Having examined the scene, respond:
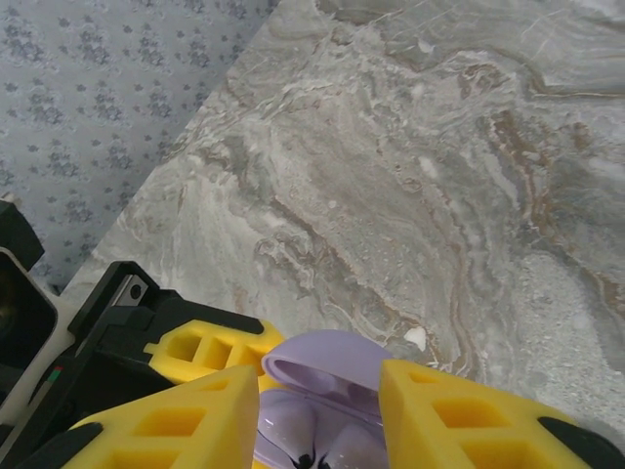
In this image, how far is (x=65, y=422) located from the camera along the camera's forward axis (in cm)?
11.8

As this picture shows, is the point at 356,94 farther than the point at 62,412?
Yes

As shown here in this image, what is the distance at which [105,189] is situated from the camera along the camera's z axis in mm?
670

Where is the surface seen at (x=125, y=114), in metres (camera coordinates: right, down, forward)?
(-0.318, -0.203, 0.640)

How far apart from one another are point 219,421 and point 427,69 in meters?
0.487

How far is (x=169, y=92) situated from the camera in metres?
0.674

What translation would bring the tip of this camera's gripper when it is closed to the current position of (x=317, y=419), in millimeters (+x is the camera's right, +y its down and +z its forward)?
(0, 16, 13)

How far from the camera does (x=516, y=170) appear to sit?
0.363 metres

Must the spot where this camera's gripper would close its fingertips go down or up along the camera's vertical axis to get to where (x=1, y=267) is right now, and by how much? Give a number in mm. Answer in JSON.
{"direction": "up", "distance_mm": 27}

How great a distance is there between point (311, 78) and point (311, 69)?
0.019 metres

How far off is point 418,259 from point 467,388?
30.8 cm

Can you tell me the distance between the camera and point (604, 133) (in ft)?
1.112

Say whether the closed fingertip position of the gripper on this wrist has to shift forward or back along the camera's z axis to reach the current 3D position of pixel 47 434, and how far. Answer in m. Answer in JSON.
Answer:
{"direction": "forward", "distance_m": 0.019}

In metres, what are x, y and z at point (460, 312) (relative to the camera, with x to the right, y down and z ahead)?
(0.129, 0.068, 0.336)

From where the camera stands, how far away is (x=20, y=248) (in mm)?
108

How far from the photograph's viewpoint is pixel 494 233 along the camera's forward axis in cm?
34.9

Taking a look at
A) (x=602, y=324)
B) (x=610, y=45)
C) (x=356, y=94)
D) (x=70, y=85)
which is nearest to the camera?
(x=602, y=324)

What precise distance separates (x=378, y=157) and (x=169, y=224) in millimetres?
328

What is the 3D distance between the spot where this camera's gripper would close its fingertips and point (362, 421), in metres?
0.024

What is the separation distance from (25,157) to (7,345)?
60.1 cm

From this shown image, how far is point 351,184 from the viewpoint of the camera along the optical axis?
44.7cm

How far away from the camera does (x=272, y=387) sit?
0.117 metres

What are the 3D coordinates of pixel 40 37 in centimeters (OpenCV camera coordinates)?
(-37.7, -27.2, 52.2)

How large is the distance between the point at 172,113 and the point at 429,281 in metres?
0.564

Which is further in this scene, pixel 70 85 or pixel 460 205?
pixel 70 85

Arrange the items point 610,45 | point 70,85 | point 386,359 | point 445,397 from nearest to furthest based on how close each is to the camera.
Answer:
1. point 445,397
2. point 386,359
3. point 610,45
4. point 70,85

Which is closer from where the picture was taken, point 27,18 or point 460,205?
point 460,205
